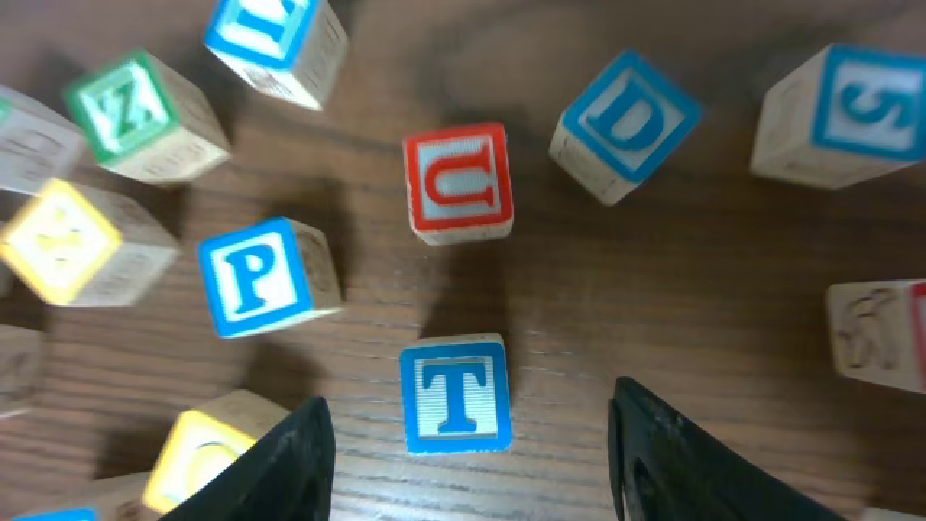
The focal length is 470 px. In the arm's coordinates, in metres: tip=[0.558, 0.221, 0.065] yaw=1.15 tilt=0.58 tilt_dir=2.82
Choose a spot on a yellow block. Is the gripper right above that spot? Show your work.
Yellow block: pixel (60, 238)
Where the gripper would land: (467, 402)
Error right in the picture ≈ -0.126 m
Error up in the picture ≈ 0.047 m
Picture right, in the arm's axes = (cos(yaw), sin(yaw)) = (cos(1.15), sin(1.15)) = (0.408, 0.913)
Picture up, in the arm's axes = (-sin(yaw), cos(yaw)) = (-0.913, 0.408)
Move = error right × picture right + error up × picture up = -0.126 × (0.408, 0.913) + 0.047 × (-0.913, 0.408) = (-0.094, -0.096) m
Goal = tip + move = (0.558, 0.221) + (-0.094, -0.096) = (0.464, 0.125) m
Distance to move = √((-0.094)² + (-0.096)²) = 0.134 m
Lined up (within 0.02 m)? 0.134 ≥ 0.02, so no
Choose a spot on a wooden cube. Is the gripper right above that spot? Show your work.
Wooden cube: pixel (142, 113)
Where the gripper would land: (467, 402)
Error right in the picture ≈ -0.102 m
Error up in the picture ≈ 0.087 m
Picture right, in the arm's axes = (cos(yaw), sin(yaw)) = (cos(1.15), sin(1.15)) = (0.408, 0.913)
Picture up, in the arm's axes = (-sin(yaw), cos(yaw)) = (-0.913, 0.408)
Move = error right × picture right + error up × picture up = -0.102 × (0.408, 0.913) + 0.087 × (-0.913, 0.408) = (-0.121, -0.058) m
Goal = tip + move = (0.558, 0.221) + (-0.121, -0.058) = (0.437, 0.163) m
Distance to move = √((-0.121)² + (-0.058)²) = 0.134 m
Lined up (within 0.02 m)? 0.134 ≥ 0.02, so no
